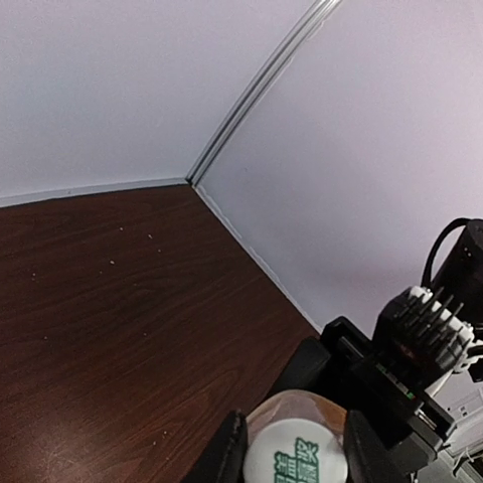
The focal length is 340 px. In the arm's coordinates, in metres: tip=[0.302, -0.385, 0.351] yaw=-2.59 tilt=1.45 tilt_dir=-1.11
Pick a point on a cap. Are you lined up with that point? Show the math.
Cap: pixel (293, 462)
Going straight down, the gripper lands: below the picture
Offset right in the picture: about -0.008 m
Offset up in the picture: about -0.017 m (measured in the arm's xy plane; from this camera angle, the point appears above the landing spot)
Picture right, in the arm's axes = (cos(yaw), sin(yaw)) = (cos(-2.59), sin(-2.59)) = (-0.852, -0.524)
Picture up, in the arm's axes = (-sin(yaw), cos(yaw)) = (0.524, -0.852)
Move = offset right * picture right + offset up * picture up = -0.008 * (-0.852, -0.524) + (-0.017) * (0.524, -0.852) = (-0.002, 0.019) m
Target = tip + move = (0.302, -0.385) + (-0.002, 0.019) = (0.300, -0.366) m
Distance to move = sqrt((-0.002)^2 + 0.019^2) = 0.019 m
Lined up (within 0.02 m)? 0.019 < 0.02, so yes
